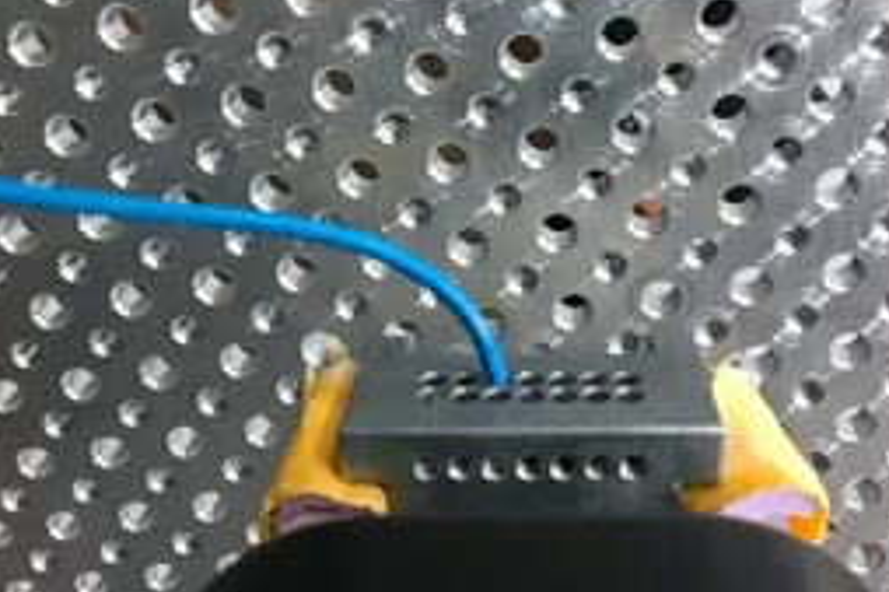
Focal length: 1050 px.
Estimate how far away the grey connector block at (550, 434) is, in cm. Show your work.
Actual size ≈ 4.0 cm
Endpoints: (344, 434), (722, 434)
Size in the image = 722 - 344 = 378 px
Distance = focal length × actual size / size in the image = 1050 × 4.0 / 378 = 11.1 cm
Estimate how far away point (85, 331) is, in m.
0.25
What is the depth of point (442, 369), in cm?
12.0
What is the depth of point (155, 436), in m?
0.26
